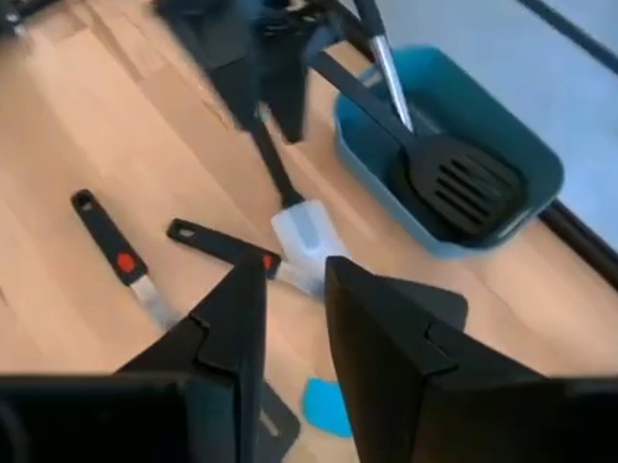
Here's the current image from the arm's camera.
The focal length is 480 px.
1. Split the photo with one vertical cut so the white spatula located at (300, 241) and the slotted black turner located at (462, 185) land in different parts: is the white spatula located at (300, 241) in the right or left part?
Left.
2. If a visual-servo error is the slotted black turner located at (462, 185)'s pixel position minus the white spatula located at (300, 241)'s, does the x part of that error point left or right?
Right.
